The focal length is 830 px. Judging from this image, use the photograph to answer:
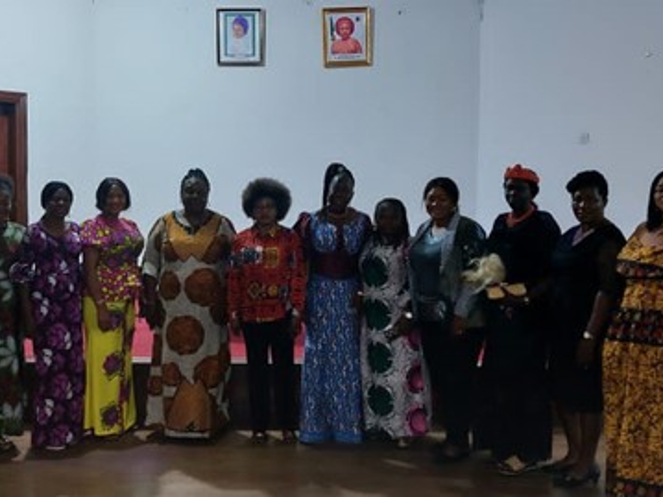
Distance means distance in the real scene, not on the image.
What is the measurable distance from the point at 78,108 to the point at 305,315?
3663 mm

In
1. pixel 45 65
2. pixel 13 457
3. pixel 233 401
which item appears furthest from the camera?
pixel 45 65

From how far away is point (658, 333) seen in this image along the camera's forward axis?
307cm

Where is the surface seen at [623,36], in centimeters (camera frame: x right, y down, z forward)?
(216, -158, 635)

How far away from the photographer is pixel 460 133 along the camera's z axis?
7.01 metres

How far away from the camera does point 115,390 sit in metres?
4.18

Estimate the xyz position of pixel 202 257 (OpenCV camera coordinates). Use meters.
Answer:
(-0.64, 0.05, 4.09)

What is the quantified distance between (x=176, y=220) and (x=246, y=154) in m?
2.83

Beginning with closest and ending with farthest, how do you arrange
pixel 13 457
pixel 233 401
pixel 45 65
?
pixel 13 457 < pixel 233 401 < pixel 45 65

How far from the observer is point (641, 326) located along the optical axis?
3107mm

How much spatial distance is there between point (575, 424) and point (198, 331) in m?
1.81

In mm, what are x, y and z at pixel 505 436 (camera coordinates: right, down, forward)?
(776, 847, 3801)

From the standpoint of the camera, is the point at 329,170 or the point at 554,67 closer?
the point at 329,170

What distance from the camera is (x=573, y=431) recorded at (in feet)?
12.4

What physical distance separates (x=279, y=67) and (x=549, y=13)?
2.17 meters

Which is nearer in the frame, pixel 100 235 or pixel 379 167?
pixel 100 235

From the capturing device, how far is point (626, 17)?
633 centimetres

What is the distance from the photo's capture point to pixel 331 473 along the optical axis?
3781mm

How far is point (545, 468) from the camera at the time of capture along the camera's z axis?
3.87 m

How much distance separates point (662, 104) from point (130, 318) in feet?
13.8

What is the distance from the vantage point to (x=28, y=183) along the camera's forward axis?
256 inches

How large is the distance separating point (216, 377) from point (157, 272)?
2.00ft

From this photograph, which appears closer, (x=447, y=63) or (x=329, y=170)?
(x=329, y=170)
